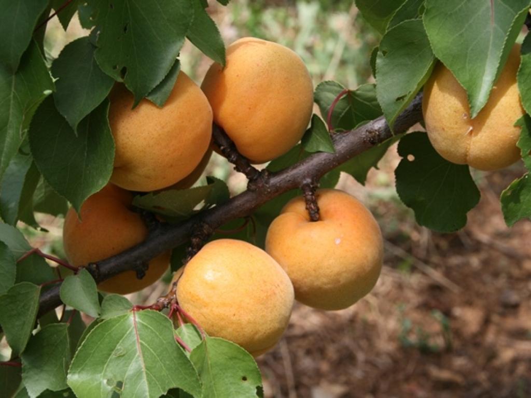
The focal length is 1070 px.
**Question:** What's the overall length of the fruit stem at <239, 159>, in meters? Use a full sentence.
**Answer:** The estimated length of the fruit stem at <239, 159> is 0.034 meters.

**Question:** Do you know how wide the green leaf at <73, 152> is, in meters? Use a full sentence.
**Answer:** The true width of the green leaf at <73, 152> is 0.043 meters.

**Question:** will need to grip the fruit stem at <239, 159>, how wide is it
Use meters. Use a full sentence.
**Answer:** The estimated width of the fruit stem at <239, 159> is 0.006 meters.

**Question:** How wide must the gripper open to fit around the brown woody branch at <248, 198>, in meters? Use a full sentence.
**Answer:** To fit around the brown woody branch at <248, 198>, the fingers should spread 0.009 meters.

**Question:** Does the apricot at <478, 130> fit in 0.02 meters of space side to side?
**Answer:** No

